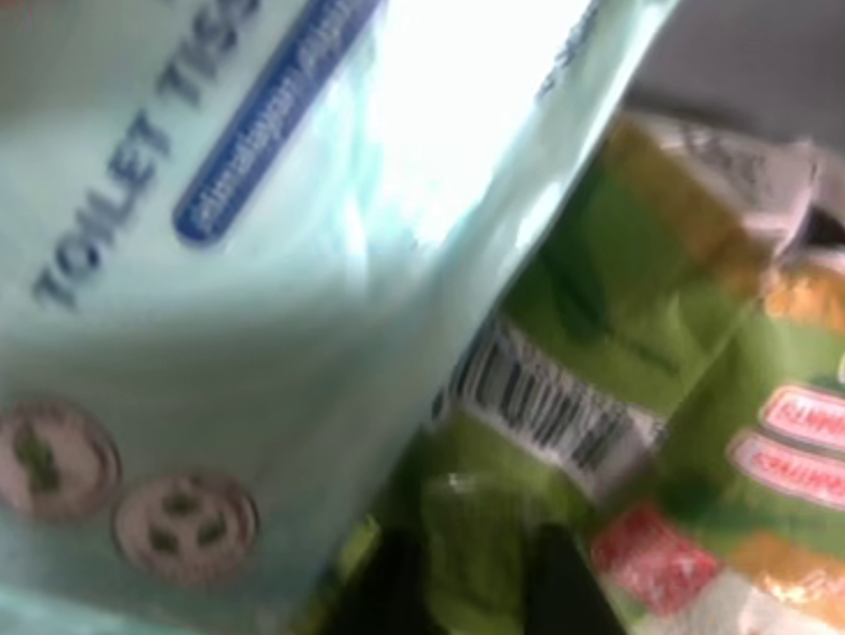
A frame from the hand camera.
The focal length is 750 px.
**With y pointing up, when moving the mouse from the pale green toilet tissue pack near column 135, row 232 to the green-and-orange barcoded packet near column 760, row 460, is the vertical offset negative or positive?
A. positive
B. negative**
B

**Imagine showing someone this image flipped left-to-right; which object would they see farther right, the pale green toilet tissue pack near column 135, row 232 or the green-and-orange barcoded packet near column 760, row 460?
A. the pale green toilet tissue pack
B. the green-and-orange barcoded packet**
A

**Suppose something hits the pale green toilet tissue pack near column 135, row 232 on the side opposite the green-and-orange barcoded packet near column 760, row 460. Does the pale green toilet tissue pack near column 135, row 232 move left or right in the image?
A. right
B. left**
A

